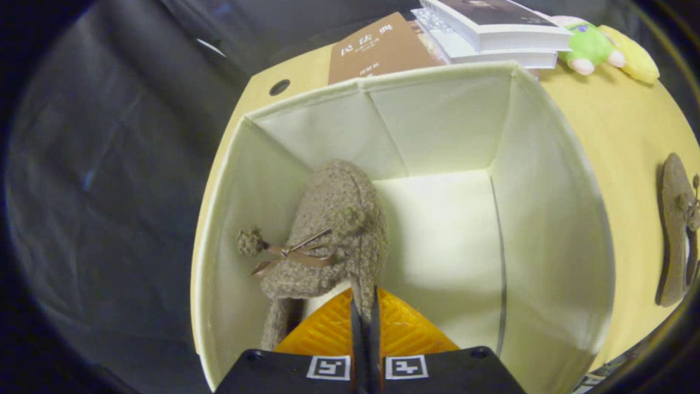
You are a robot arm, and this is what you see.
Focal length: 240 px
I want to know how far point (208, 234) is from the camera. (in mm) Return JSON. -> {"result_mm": 133}
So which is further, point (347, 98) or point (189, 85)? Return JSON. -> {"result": "point (189, 85)"}
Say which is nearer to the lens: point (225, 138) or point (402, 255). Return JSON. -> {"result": "point (402, 255)"}
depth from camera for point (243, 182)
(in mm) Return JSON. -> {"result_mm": 166}
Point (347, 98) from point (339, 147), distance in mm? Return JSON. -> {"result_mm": 67}
